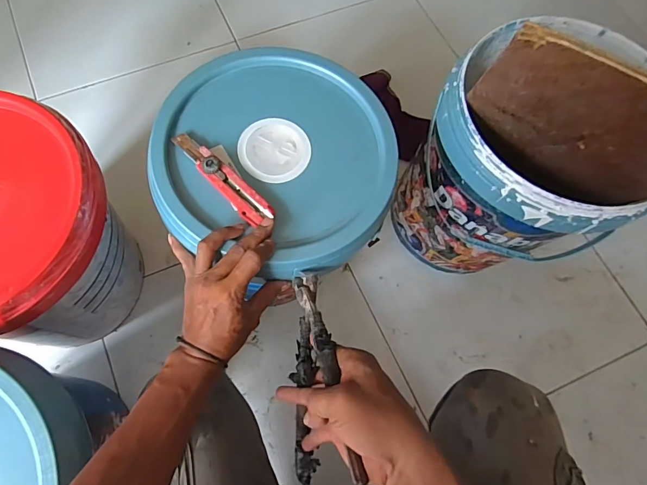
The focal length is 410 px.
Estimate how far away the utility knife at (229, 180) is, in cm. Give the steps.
Opposite edges: (177, 135), (263, 223)
True size across the view ≈ 14.7 cm
Size in the image = √((263 − 177)² + (223 − 135)²) = 123 px
Depth = focal length × true size ÷ size in the image = 410 × 14.7 ÷ 123 = 49.0 cm
